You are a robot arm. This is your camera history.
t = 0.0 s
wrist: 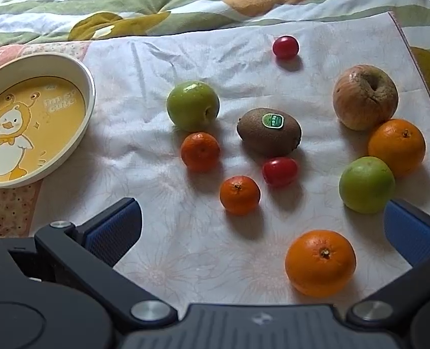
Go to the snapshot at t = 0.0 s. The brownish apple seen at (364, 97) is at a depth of 34.7 cm.
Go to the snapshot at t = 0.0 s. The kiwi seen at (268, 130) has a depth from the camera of 36.1 cm.
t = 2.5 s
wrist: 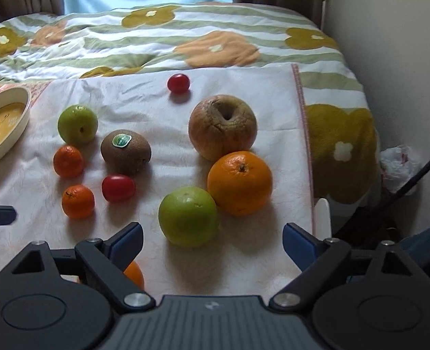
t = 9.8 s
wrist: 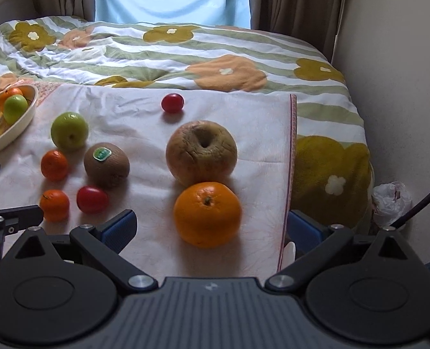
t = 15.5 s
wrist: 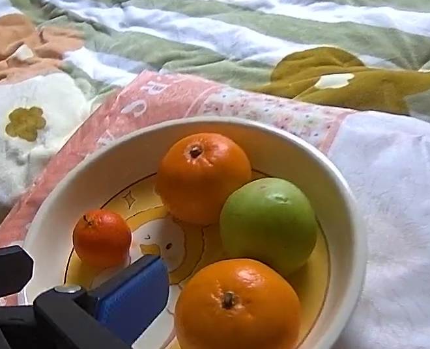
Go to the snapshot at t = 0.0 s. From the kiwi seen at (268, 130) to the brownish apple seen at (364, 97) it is 10.2 cm.
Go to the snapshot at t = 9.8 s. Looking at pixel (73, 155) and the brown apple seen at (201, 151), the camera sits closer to the brown apple seen at (201, 151).
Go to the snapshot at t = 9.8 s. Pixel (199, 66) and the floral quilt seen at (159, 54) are 20.6 cm apart.
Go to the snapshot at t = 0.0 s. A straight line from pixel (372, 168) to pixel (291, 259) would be 11.1 cm long.
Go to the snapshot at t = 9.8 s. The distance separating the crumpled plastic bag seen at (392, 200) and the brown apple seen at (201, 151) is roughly 64.8 cm.
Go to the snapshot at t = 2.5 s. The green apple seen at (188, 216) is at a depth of 20.2 cm.
